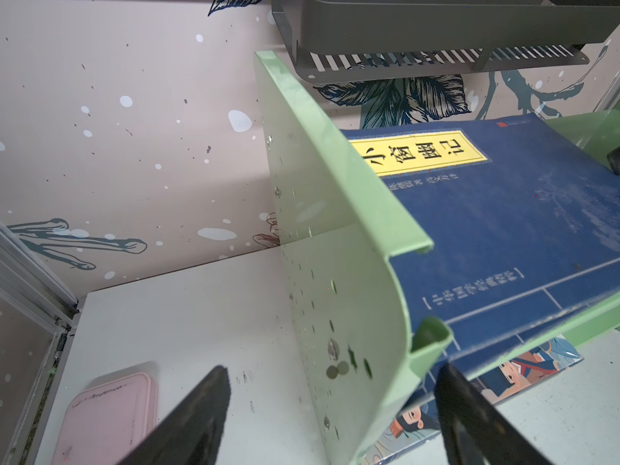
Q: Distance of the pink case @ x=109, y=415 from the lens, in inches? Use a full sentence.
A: The pink case @ x=109, y=415 sits 13.1 in from the camera.
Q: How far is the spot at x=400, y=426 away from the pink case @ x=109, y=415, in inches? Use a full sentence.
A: The actual distance between the spot at x=400, y=426 and the pink case @ x=109, y=415 is close to 13.2 in.
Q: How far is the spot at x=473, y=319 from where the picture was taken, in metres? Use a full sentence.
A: The range from the camera to the spot at x=473, y=319 is 0.092 m.
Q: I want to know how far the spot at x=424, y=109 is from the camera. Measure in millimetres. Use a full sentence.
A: Looking through the camera, the spot at x=424, y=109 is about 475 mm away.
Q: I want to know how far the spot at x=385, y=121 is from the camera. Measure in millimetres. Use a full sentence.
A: The spot at x=385, y=121 appears at a camera distance of 466 mm.
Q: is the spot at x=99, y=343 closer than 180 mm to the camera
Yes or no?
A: No.
